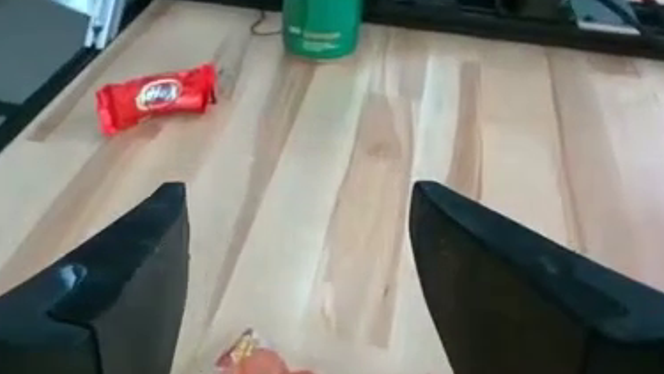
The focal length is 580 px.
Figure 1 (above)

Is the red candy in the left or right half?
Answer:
left
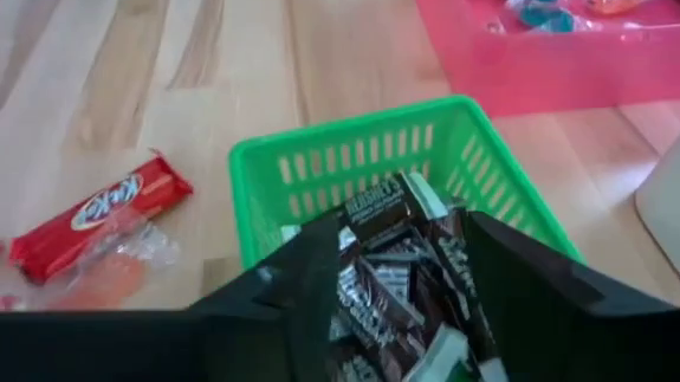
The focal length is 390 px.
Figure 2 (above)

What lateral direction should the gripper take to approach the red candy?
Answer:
left
